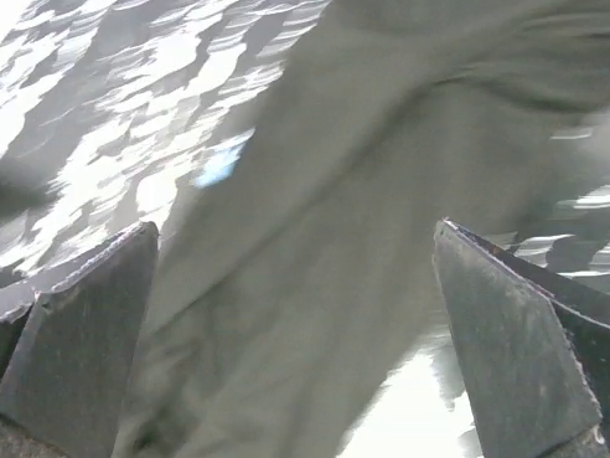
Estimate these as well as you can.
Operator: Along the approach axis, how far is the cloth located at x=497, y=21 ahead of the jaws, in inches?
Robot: 10.1 inches
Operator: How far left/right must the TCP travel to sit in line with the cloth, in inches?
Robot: right: 6.4 inches
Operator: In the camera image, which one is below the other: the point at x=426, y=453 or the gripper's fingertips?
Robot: the point at x=426, y=453
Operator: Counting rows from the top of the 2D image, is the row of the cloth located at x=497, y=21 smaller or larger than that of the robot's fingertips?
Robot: smaller
